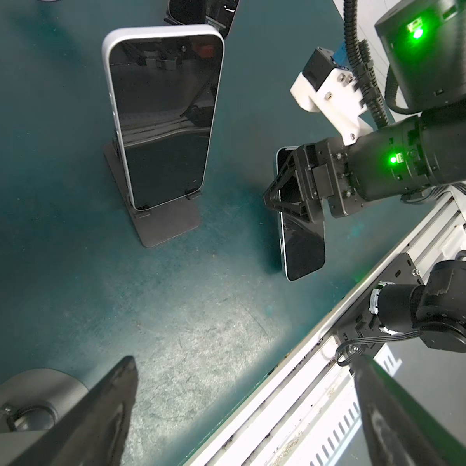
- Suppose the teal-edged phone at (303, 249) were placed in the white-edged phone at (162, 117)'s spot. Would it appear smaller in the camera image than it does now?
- No.
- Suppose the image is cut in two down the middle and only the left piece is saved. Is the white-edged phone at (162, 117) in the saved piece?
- Yes.
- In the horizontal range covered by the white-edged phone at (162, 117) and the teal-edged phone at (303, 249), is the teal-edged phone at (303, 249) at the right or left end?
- Right.
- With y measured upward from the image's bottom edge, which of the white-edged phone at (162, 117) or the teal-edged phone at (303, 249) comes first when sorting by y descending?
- The white-edged phone.
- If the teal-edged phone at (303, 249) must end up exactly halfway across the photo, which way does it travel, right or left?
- Left.
